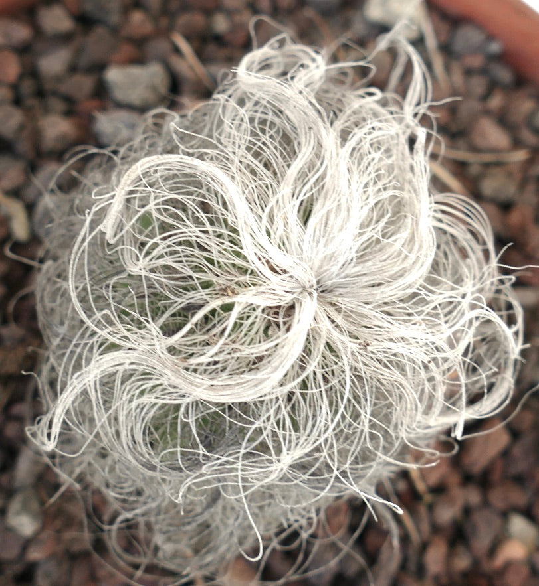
Operator: Please tell me the depth of the twig on gravel seen at (482, 156) as seen from the camera.
A. 0.33 metres
B. 0.19 metres
C. 1.03 metres
D. 0.59 metres
Robot: B.
Operator: As seen in the photo, which lies farther from the camera: pixel (357, 316) or the pebble seen at (137, 84)?
A. the pebble seen at (137, 84)
B. pixel (357, 316)
Robot: A.
Operator: Range to pixel (38, 104)?
A. 0.10 metres
B. 0.18 metres
Robot: B.
Operator: What distance separates the reddish brown pebble seen at (484, 446) from the camera?
A. 0.10 metres
B. 0.18 metres
Robot: B.
